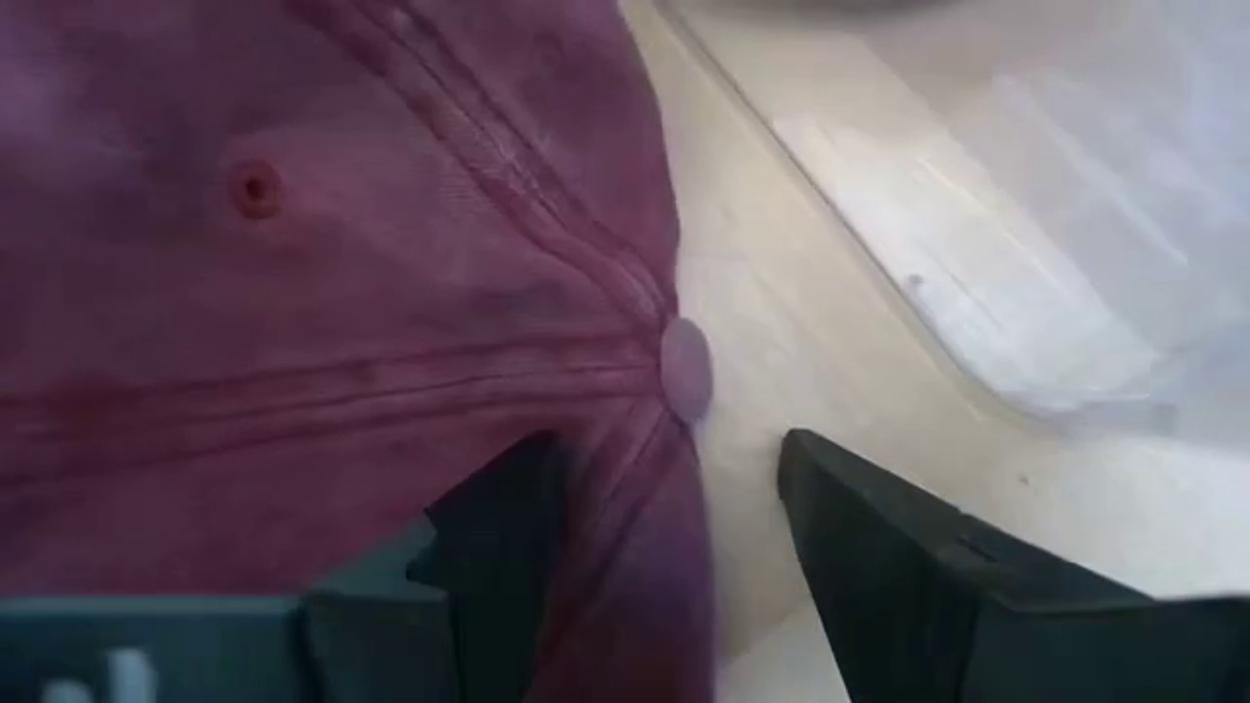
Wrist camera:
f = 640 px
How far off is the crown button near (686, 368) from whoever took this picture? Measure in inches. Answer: Roughly 4.5 in.
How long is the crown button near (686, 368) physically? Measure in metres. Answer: Around 0.019 m, longest side.
